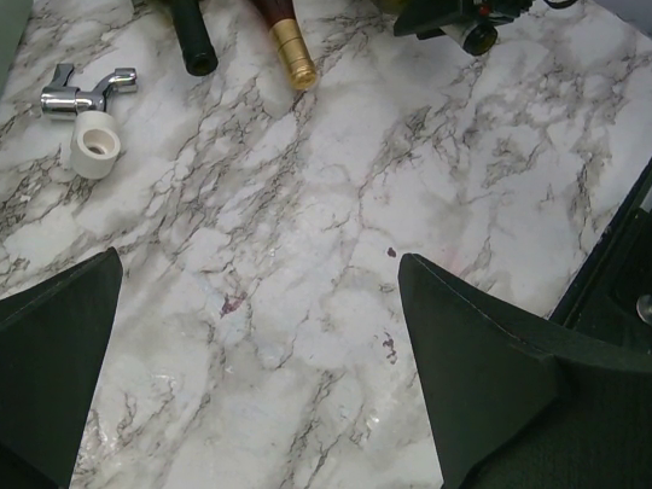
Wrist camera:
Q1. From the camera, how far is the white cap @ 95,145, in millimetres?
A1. Around 385 mm.

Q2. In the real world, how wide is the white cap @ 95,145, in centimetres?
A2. Around 3.6 cm.

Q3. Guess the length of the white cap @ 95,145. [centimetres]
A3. Around 5.7 cm.

